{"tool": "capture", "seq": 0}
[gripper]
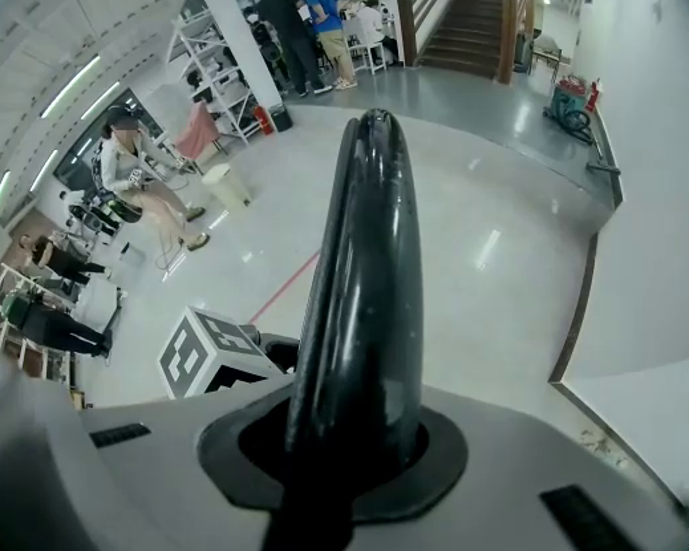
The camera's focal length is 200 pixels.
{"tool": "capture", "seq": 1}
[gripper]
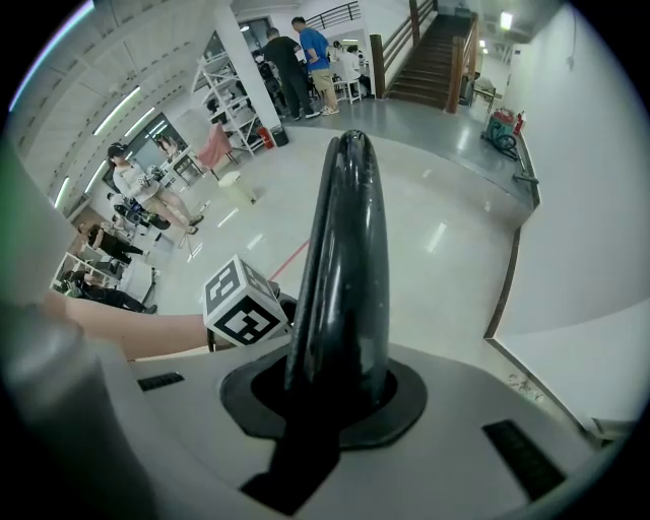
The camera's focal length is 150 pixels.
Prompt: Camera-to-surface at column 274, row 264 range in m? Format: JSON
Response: {"result_m": 1.23}

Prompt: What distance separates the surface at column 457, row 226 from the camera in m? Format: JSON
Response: {"result_m": 1.02}

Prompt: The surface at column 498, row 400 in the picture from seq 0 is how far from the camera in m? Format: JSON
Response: {"result_m": 0.70}

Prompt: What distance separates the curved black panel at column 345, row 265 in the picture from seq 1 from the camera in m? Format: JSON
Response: {"result_m": 0.08}

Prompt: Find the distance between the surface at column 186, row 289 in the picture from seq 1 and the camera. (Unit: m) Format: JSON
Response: {"result_m": 1.36}

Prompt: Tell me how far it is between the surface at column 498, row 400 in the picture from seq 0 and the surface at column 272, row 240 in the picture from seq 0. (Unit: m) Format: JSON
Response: {"result_m": 1.64}

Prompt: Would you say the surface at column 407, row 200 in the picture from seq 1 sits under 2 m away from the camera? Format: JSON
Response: {"result": true}

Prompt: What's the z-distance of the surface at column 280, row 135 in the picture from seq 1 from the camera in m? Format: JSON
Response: {"result_m": 2.19}

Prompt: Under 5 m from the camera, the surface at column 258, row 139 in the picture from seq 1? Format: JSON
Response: {"result": true}

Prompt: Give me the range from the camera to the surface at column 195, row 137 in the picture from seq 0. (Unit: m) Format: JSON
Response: {"result_m": 2.06}

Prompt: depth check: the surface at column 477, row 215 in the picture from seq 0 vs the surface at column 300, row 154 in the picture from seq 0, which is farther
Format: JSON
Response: {"result": "surface at column 300, row 154 in the picture from seq 0"}

